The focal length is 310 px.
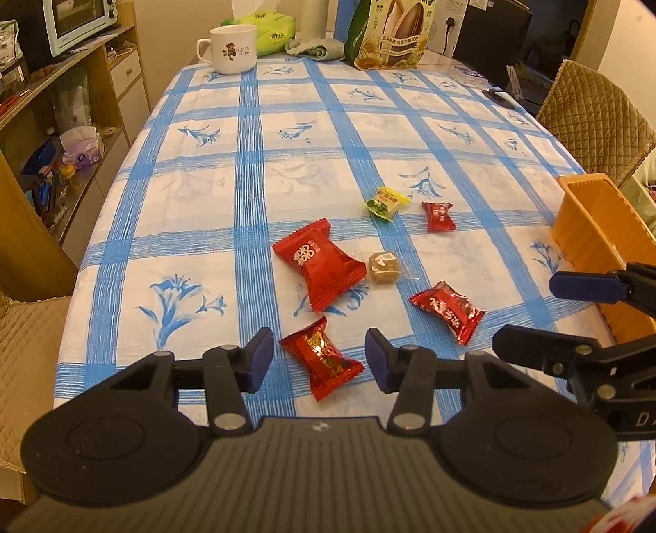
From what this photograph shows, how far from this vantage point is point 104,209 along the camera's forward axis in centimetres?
24.6

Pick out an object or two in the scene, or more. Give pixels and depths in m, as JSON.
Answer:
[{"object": "table", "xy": [286, 135], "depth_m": 0.333}, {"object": "biggest red packet", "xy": [319, 262], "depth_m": 0.203}, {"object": "brown cube candy", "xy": [383, 268], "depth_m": 0.218}, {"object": "small red snack", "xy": [321, 358], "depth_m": 0.171}]

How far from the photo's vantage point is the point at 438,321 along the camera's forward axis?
20.9cm

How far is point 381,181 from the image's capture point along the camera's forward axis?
0.297 m

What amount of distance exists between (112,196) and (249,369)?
266mm

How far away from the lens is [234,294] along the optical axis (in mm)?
208

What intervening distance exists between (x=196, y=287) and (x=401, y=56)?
59.9 centimetres

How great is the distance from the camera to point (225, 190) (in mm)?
270

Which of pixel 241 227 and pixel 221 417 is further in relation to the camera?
pixel 241 227

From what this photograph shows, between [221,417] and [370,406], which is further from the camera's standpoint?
[370,406]

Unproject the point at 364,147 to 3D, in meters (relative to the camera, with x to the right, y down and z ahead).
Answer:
(0.051, -0.128, 0.331)

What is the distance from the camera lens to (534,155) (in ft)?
1.321

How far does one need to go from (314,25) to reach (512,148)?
21.39 inches

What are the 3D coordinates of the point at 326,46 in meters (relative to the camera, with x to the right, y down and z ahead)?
(0.013, -0.409, 0.485)

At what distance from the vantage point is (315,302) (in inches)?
7.76

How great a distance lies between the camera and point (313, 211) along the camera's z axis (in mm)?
262

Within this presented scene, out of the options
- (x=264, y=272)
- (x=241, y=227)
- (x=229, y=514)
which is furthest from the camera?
(x=241, y=227)

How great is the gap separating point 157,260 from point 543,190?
0.469m
